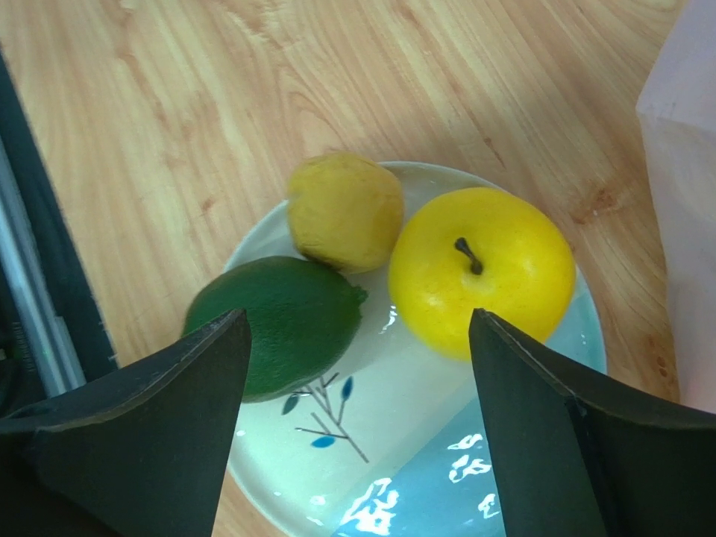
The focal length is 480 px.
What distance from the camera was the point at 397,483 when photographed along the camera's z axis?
0.808 ft

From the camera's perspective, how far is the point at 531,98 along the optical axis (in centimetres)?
27.0

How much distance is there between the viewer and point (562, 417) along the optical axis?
3.13 inches

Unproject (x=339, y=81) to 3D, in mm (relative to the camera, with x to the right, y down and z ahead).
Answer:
(-11, -112, 288)

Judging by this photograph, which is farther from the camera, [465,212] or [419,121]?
[419,121]

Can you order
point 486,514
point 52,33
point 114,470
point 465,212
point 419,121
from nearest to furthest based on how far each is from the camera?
1. point 114,470
2. point 465,212
3. point 486,514
4. point 419,121
5. point 52,33

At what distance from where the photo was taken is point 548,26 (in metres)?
0.275

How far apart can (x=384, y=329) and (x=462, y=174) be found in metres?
0.093

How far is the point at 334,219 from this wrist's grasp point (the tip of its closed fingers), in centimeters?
7.3

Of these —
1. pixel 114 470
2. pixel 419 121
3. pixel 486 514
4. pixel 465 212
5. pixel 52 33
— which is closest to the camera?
pixel 114 470

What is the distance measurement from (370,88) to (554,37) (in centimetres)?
10.9

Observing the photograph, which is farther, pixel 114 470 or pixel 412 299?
pixel 412 299

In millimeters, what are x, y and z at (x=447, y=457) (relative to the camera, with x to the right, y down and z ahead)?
(45, 96, 244)

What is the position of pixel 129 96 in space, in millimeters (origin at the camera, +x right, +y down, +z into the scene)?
(-147, -111, 307)

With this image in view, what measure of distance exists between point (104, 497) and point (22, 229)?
1.027 feet

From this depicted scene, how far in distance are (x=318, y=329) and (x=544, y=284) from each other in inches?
3.72

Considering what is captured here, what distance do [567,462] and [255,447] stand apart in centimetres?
21.2

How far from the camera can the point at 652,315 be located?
0.246 meters

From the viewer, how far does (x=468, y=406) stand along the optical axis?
0.246m

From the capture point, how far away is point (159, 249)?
0.290m

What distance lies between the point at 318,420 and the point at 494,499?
0.097 meters

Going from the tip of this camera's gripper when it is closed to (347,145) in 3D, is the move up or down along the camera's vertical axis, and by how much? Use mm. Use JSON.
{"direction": "up", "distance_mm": 89}

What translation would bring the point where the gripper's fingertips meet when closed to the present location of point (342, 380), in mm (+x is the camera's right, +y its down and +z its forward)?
(-8, 43, 107)

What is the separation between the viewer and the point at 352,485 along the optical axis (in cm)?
24.9

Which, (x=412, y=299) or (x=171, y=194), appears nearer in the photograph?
(x=412, y=299)

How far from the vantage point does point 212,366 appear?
115mm

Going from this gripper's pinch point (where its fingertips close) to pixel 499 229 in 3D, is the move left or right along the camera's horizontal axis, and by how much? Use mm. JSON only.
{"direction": "right", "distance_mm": 56}
